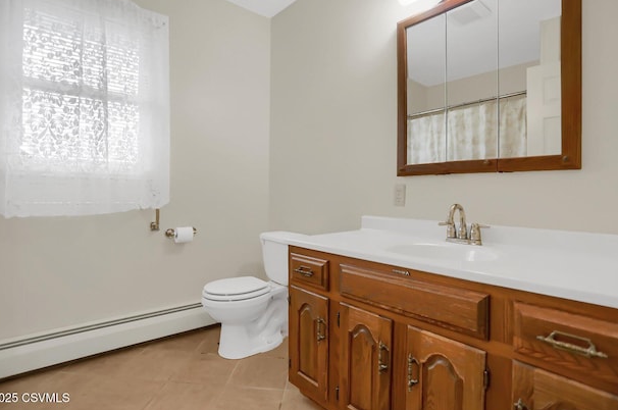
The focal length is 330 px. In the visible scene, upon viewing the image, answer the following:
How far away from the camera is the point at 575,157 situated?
46.9 inches

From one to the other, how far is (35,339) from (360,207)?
1.99 m

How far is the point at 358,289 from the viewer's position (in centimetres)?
124

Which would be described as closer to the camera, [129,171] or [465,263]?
[465,263]

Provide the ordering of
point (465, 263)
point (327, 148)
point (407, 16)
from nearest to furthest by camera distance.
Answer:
point (465, 263) < point (407, 16) < point (327, 148)

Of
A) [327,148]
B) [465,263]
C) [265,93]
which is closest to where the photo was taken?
[465,263]

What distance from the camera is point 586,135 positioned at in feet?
3.87

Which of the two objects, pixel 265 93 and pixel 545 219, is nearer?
pixel 545 219

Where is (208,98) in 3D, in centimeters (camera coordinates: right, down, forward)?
(-75, -80, 243)

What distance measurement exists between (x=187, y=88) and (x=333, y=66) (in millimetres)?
1056

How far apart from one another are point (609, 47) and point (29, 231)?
9.10 ft

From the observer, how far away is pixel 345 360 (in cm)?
131

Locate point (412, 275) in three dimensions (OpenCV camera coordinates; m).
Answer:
(0.34, 0.23, 1.07)

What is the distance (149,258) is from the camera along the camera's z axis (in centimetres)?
222

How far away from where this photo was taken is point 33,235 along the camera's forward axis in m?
1.82

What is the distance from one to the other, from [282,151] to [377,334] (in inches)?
68.4

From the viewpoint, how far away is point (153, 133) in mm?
2091

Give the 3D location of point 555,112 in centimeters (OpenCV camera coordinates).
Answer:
(94, -35, 124)

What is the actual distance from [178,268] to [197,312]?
0.35 m

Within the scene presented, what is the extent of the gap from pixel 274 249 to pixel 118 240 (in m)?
1.00

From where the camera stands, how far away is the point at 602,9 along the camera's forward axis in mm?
1141

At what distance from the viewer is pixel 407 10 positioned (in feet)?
5.60

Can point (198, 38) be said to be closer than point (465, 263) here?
No
